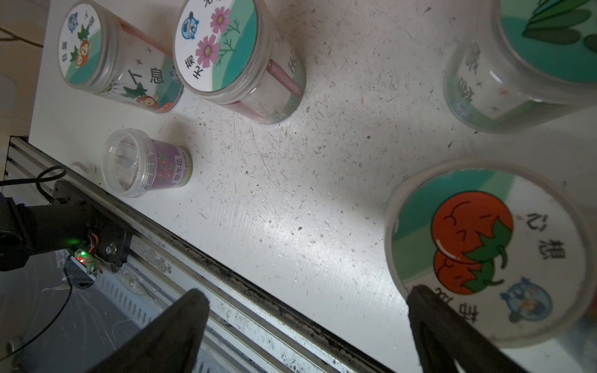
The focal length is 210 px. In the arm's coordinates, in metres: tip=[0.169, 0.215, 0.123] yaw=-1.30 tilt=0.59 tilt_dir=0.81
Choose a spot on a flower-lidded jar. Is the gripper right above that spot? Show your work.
Flower-lidded jar: at (239, 65)
Going straight down, the gripper lands at: (343, 241)
Offset right in the image ≈ -0.059 m
Offset up in the image ≈ 0.128 m
Image right, in the arm's axes = (cos(yaw), sin(yaw)) = (cos(-1.30), sin(-1.30)) = (0.267, -0.964)
Image up, in the arm's axes = (-sin(yaw), cos(yaw)) = (0.964, 0.267)
Move = offset right × image right + offset up × image up = -0.059 × (0.267, -0.964) + 0.128 × (0.964, 0.267) = (0.108, 0.091) m
Goal = tip + move = (0.169, 0.215) + (0.108, 0.091) = (0.277, 0.306) m
Length of the move = √(0.108² + 0.091²) = 0.141 m
Lined up (within 0.02 m)? 0.141 ≥ 0.02, so no
